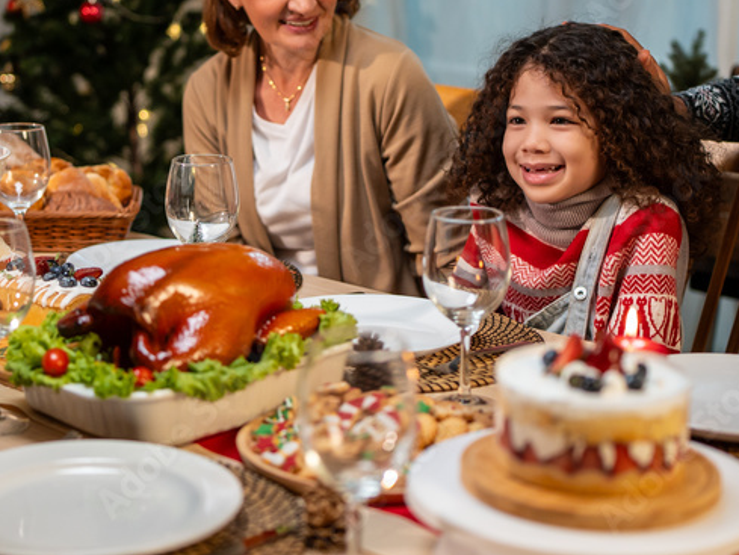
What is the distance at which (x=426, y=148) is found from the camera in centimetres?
259

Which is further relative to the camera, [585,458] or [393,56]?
[393,56]

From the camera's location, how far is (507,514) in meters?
1.01

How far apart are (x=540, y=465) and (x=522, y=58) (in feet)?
4.27

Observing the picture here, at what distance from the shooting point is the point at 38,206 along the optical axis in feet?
7.26

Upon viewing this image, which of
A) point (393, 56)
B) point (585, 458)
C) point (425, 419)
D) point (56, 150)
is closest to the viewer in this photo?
point (585, 458)

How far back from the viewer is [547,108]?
6.85 ft

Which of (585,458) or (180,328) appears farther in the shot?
(180,328)

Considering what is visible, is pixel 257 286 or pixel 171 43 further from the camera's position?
pixel 171 43

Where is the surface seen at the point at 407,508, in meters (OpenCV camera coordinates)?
(0.04, 0.22, 1.23)

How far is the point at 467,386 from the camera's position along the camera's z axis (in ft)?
4.96

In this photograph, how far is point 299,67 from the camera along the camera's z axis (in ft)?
8.75

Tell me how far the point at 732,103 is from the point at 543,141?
0.32m

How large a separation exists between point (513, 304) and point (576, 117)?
33cm

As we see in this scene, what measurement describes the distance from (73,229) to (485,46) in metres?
2.61

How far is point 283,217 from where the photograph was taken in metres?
2.69

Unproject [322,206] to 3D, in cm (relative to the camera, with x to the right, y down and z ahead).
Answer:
(-10, -15, 262)

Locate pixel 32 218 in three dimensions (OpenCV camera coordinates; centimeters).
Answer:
(-58, -10, 217)

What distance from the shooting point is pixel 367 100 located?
8.46ft

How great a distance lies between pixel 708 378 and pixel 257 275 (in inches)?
21.3

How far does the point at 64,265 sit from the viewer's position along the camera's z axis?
1848 millimetres

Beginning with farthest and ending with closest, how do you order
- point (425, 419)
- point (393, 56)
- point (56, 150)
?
point (56, 150) > point (393, 56) > point (425, 419)

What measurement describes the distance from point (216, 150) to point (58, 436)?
143cm
